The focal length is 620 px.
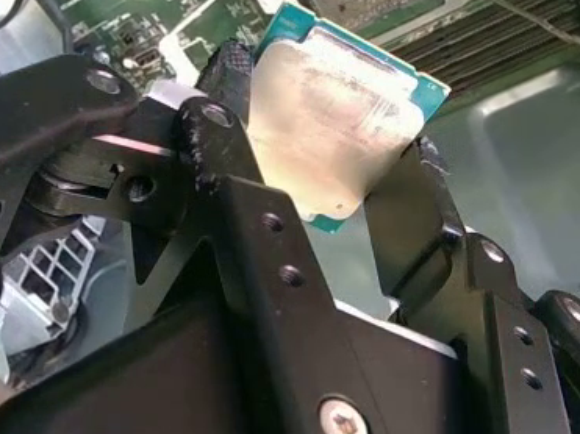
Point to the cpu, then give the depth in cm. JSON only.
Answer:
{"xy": [333, 125], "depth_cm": 14.4}

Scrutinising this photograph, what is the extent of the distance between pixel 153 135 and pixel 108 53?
8.44 inches

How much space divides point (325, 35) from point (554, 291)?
0.069m

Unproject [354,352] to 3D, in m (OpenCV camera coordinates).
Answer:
(0.007, 0.016, 0.074)

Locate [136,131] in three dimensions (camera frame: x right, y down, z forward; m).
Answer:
(-0.026, -0.015, 0.106)

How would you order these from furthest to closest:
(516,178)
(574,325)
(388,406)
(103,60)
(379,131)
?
(103,60)
(516,178)
(379,131)
(574,325)
(388,406)

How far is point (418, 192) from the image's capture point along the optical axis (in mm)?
139

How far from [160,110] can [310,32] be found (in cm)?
3.8

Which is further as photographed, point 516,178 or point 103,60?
point 103,60

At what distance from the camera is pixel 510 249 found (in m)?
0.246

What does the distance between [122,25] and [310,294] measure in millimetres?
249

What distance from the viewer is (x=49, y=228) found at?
9.6 cm

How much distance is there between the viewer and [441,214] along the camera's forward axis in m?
0.128

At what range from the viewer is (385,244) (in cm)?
14.3

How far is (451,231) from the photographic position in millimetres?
125

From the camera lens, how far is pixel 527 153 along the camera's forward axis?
0.921ft

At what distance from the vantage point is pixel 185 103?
0.113 meters

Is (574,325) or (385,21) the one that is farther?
(385,21)
